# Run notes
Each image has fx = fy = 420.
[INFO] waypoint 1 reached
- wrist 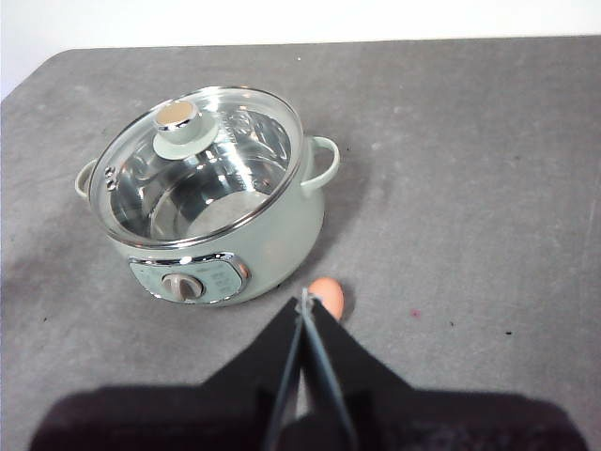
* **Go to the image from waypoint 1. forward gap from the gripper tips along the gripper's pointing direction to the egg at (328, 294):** 265 mm
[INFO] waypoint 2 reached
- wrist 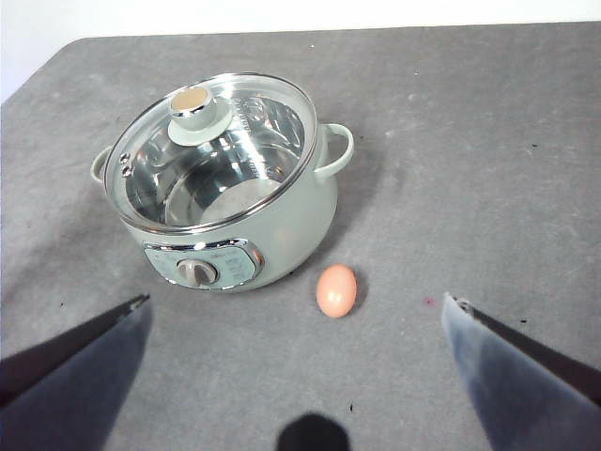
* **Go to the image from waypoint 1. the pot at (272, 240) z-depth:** 423 mm
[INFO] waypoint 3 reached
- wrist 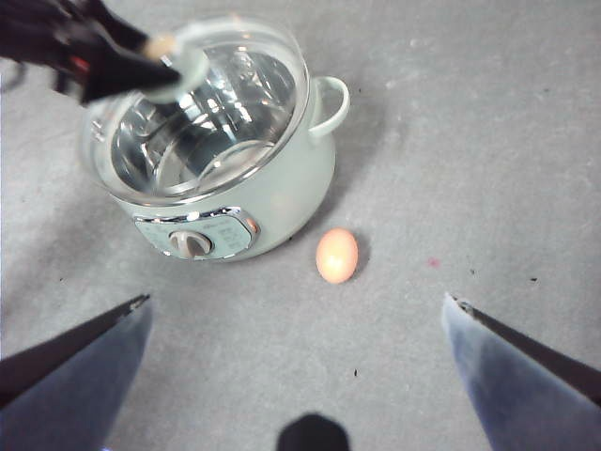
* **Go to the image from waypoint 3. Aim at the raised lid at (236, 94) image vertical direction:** Up
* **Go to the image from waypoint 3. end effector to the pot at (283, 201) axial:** 276 mm
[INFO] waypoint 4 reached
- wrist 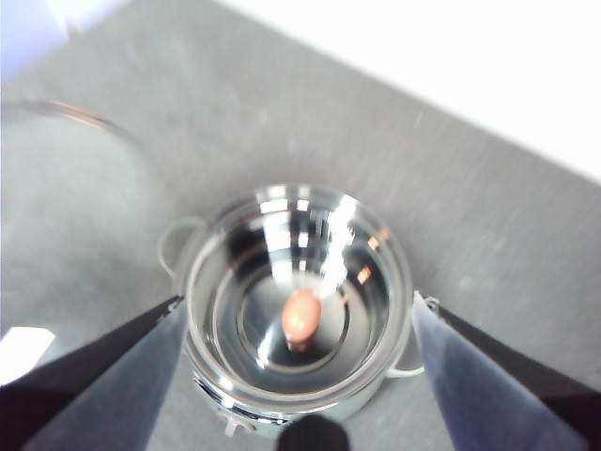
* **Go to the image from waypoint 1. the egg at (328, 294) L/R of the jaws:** Right
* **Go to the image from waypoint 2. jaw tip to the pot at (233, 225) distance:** 267 mm
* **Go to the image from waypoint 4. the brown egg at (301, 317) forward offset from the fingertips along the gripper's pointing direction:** 286 mm
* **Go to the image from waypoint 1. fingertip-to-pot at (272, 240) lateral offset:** Left: 35 mm
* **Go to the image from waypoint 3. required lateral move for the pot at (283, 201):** Left
